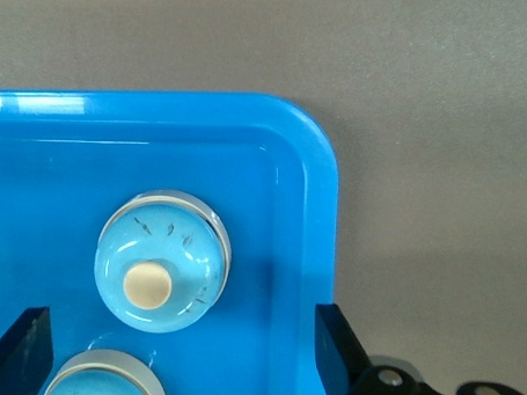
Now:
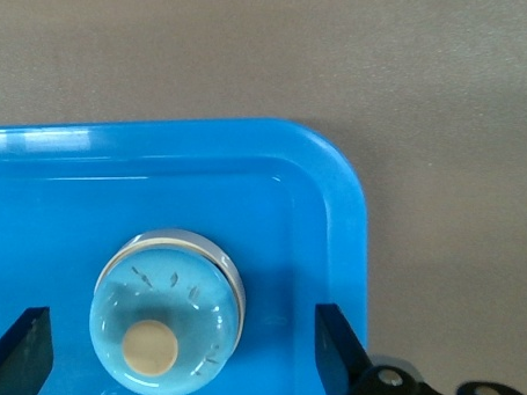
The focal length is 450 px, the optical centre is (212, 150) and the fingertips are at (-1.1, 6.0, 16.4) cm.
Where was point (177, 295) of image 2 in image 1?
[172, 243]
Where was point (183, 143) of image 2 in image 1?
[184, 111]
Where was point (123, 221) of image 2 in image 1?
[127, 182]
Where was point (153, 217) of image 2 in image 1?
[154, 178]
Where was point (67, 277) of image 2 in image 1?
[74, 229]
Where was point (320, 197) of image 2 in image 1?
[300, 164]
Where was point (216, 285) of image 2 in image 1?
[206, 236]
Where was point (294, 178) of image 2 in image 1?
[279, 148]
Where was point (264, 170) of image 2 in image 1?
[253, 141]
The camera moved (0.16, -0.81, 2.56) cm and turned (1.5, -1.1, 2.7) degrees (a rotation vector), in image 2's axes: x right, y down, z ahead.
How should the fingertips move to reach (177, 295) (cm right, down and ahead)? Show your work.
Match in image 1: (172, 243)
Lens distortion: small
Without the rotation = (172, 243) rotated by (-1.5, 1.1, -2.7) degrees = (185, 257)
Parallax in y = 257 - 295 = -38 px
Pixels from centre = 257 - 150 = 107 px
Depth = (focal length · move down - pixels from centre · move ahead) / parallax = (450 · (-0.81) - 107 · 2.56) / (-38) = (-364.5 - 273.92) / (-38) = -638.42 / (-38) = 16.8 cm
Right of the camera = (x - centre x) · depth / focal length = (177 - 212) · 16.8 / 450 = -1.3 cm
Down from the camera = (y - centre y) · depth / focal length = (295 - 150) · 16.8 / 450 = 5.4 cm
Offset = (right, down, depth) - fingertips = (-1.3, 5.4, 16.8) - (-1.1, 6.0, 16.4) = (-0.2, -0.6, 0.4) cm
Between the fingers? yes
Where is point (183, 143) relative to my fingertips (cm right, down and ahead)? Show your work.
Match in image 1: (184, 111)
Lens distortion: small
Without the rotation = (184, 111) rotated by (-1.5, 1.1, -2.7) degrees = (191, 124)
Parallax in y = 124 - 143 = -19 px
Pixels from centre = 124 - 150 = -26 px
Depth = (focal length · move down - pixels from centre · move ahead) / parallax = (450 · (-0.81) - (-26) · 2.56) / (-19) = (-364.5 - (-66.56)) / (-19) = -297.94 / (-19) = 15.7 cm
Right of the camera = (x - centre x) · depth / focal length = (183 - 212) · 15.7 / 450 = -1.0 cm
Down from the camera = (y - centre y) · depth / focal length = (143 - 150) · 15.7 / 450 = -0.2 cm
Offset = (right, down, depth) - fingertips = (-1.0, -0.2, 15.7) - (-1.1, 6.0, 16.4) = (0.1, -6.2, -0.7) cm
Between the fingers? no
